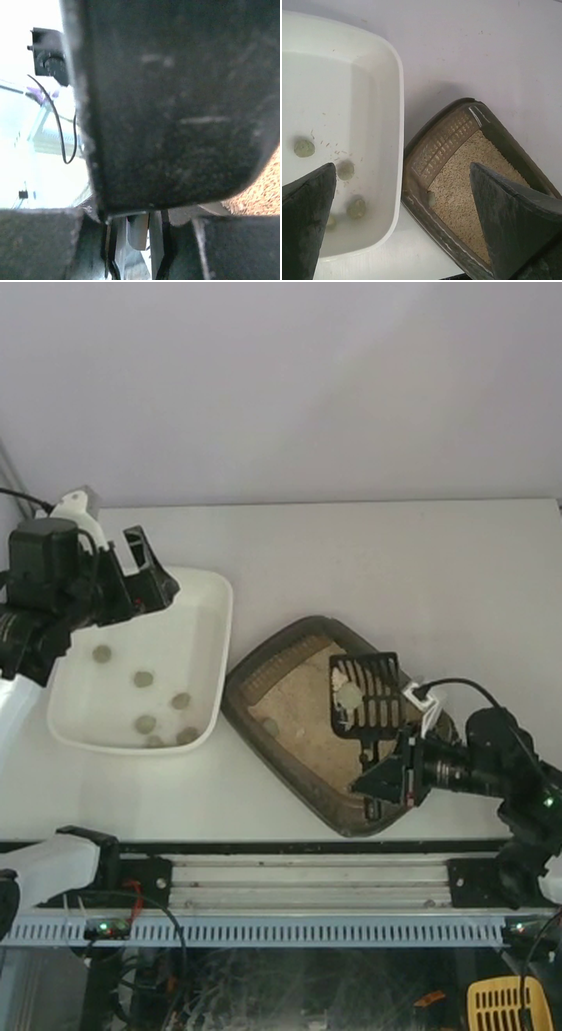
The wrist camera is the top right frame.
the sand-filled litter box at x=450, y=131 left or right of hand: right
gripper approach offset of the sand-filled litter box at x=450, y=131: 8 inches
